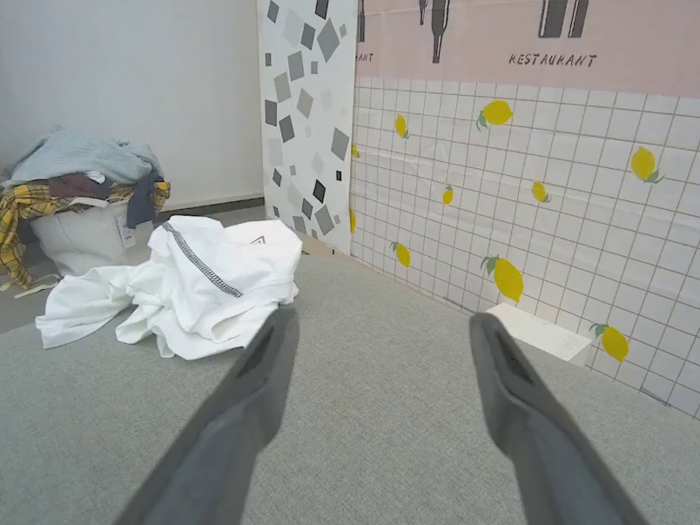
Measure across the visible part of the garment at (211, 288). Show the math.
Real size: about 24.7 cm
Endpoints: (62, 282), (296, 292)
Size in the image = sqrt((296 - 62)^2 + (292 - 282)^2) = 234 px
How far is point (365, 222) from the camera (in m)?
1.331
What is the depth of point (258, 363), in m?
0.094
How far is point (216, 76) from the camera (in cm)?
181.0
